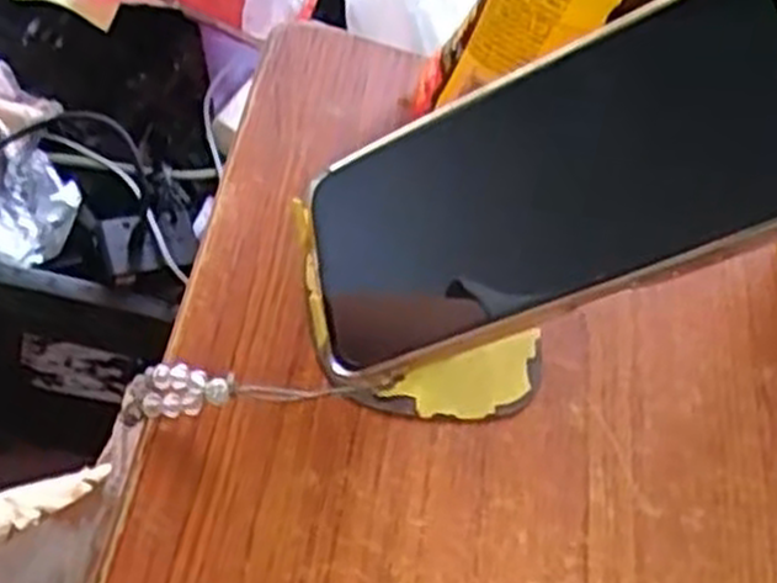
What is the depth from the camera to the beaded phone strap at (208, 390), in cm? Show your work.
Opposite edges: (119, 415), (387, 380)
Real size across the view ≈ 9.2 cm
Size in pixels = √((387 - 119)² + (415 - 380)²) = 270 px
Focal length ≈ 990 px
Distance = focal length · real size / size in pixels = 990 · 9.2 / 270 = 33.7 cm
